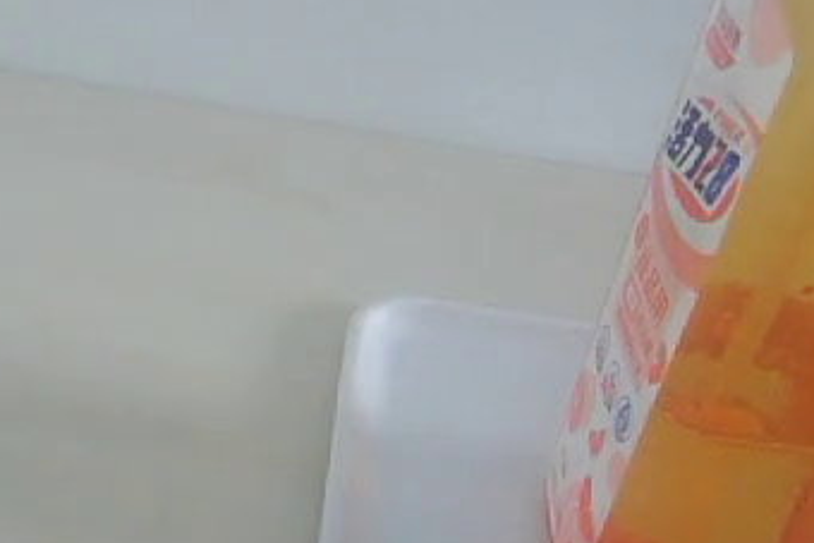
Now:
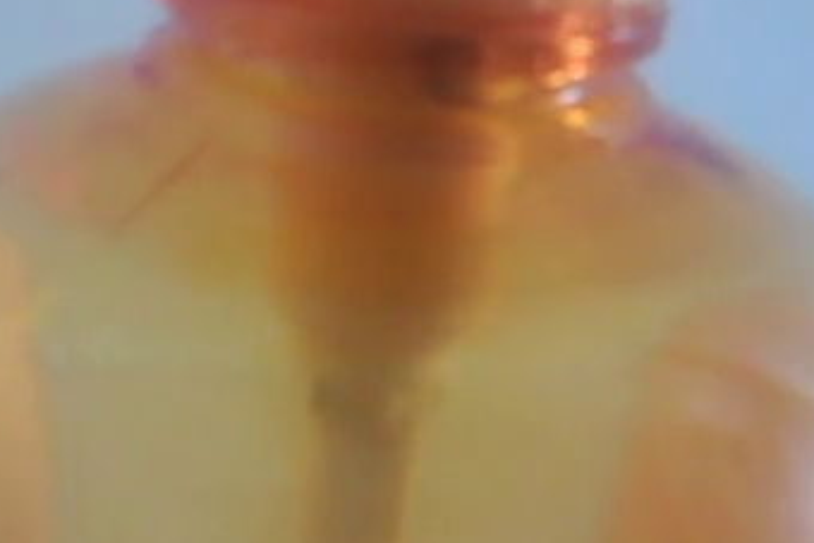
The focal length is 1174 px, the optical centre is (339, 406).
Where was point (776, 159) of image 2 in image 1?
out of view
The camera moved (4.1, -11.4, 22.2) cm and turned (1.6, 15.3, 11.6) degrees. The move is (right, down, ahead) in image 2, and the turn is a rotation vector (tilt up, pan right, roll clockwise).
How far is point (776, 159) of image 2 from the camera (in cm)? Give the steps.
Match in image 1: out of view, so can't triangulate
Depth ≈ 49.3 cm
